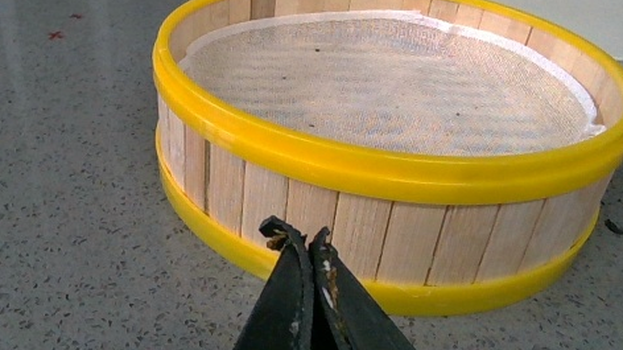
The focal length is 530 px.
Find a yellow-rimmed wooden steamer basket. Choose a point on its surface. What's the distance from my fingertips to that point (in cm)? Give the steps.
Where the fingertips would meet: pixel (296, 259), depth ~ 10.2 cm
Yellow-rimmed wooden steamer basket: pixel (442, 233), depth ~ 17.5 cm
Ahead = object depth - fingertip depth = 17.5 - 10.2 = 7.3 cm
Right of the fingertips ~ 5.5 cm
Down from the fingertips ~ 0.7 cm
Distance = sqrt(ahead**2 + right**2 + down**2) = sqrt(7.3**2 + 5.5**2 + 0.7**2) = 9.2 cm
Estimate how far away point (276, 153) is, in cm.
17.5
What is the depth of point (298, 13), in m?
0.35
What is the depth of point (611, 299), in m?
0.21
